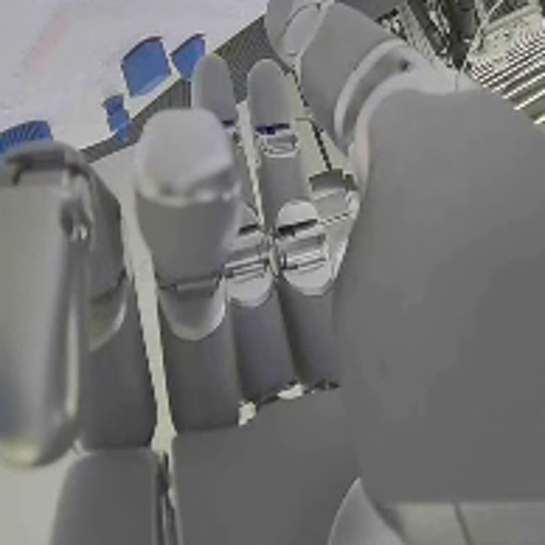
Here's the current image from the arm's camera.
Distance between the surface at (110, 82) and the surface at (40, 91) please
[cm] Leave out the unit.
4.5
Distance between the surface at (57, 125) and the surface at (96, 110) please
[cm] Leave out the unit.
3.1
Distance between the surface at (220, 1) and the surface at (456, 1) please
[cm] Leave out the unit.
61.7
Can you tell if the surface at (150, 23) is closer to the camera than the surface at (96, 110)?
yes
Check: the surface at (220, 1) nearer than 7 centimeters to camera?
no
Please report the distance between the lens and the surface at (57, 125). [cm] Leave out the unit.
22.9
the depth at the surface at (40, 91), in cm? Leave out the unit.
16.6
